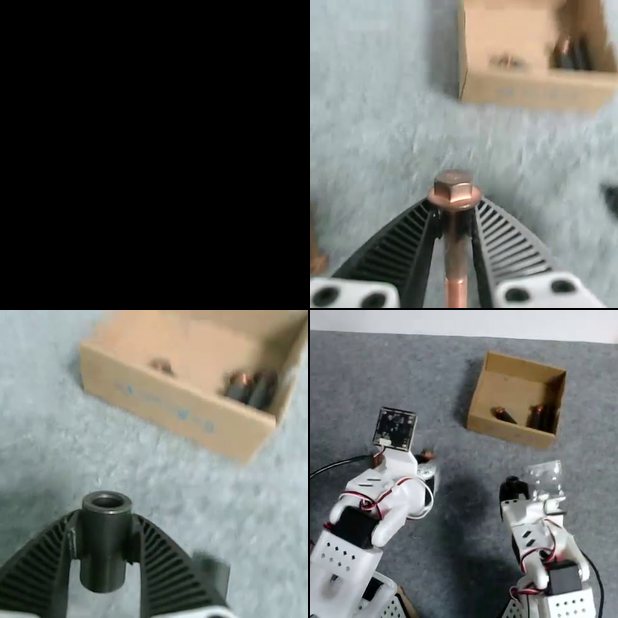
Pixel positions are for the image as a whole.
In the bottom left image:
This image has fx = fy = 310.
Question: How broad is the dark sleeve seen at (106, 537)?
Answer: roughly 2.1cm

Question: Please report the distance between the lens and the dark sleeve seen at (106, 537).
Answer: roughly 11.0cm

